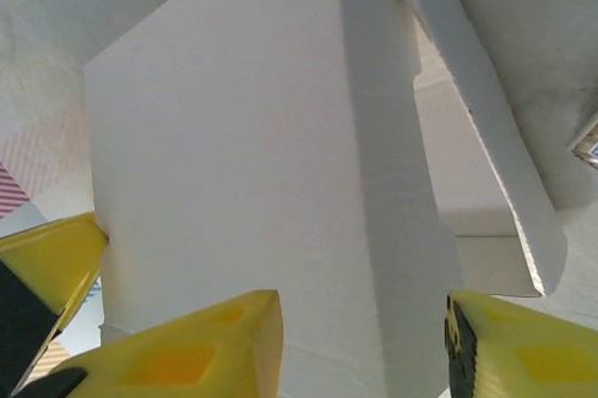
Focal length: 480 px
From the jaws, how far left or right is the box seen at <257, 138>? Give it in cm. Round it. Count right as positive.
-3
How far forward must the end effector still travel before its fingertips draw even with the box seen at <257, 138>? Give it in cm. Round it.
6
